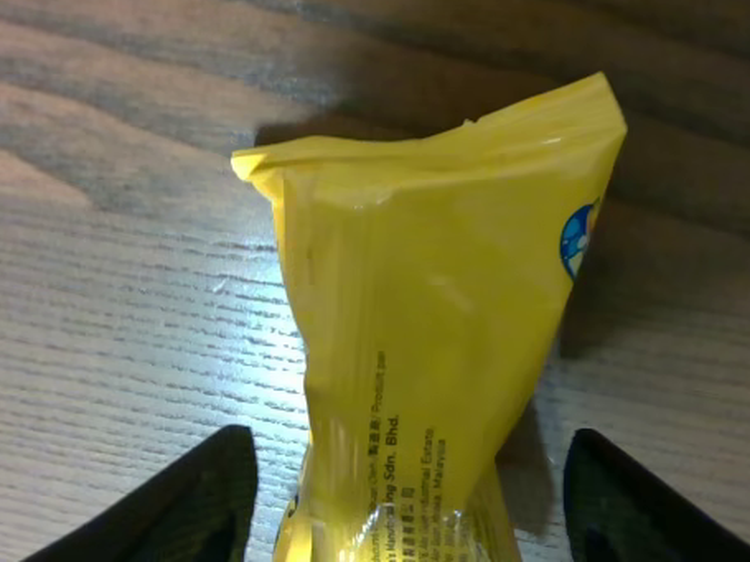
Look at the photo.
(1) Please give the horizontal and the vertical move that line up the jaws with the yellow packet. (in mm) No need to be exact.
Solution: 5 millimetres right; 44 millimetres up.
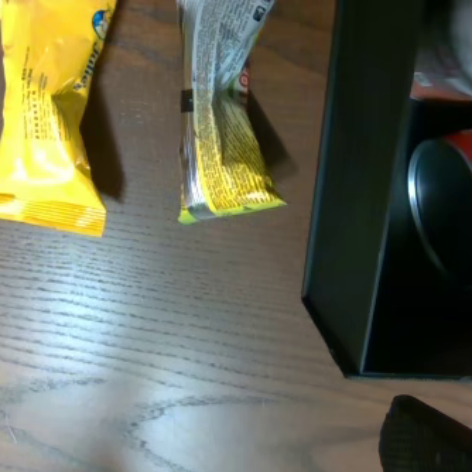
(2) Please give the horizontal and the vertical move that line up the jaws with the yellow packet at (40, 191). (in mm) No need to be exact.
Solution: 59 millimetres left; 4 millimetres up.
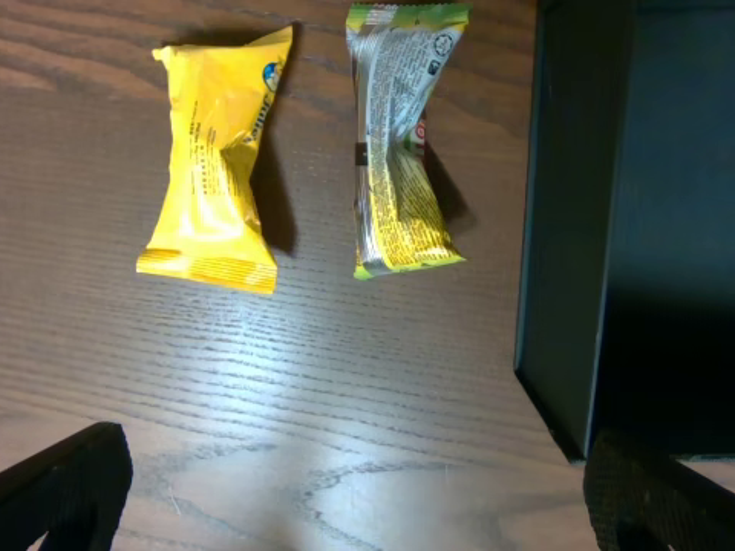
(3) Please give the horizontal and the vertical move that line up the jaws with the yellow-green packet at (403, 37). (in mm) No need to be exact.
Solution: 20 millimetres right; 71 millimetres up.
